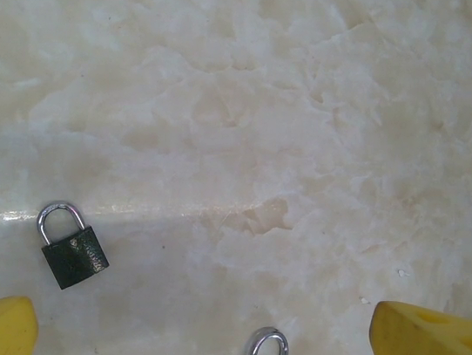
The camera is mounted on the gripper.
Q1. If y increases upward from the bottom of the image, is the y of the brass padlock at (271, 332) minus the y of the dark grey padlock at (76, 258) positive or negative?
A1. Negative

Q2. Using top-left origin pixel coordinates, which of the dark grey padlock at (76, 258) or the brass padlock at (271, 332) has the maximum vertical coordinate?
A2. The brass padlock

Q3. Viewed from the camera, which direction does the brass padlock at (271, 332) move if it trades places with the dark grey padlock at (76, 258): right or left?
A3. Left

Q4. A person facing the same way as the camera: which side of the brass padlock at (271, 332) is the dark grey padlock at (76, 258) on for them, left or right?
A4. Left

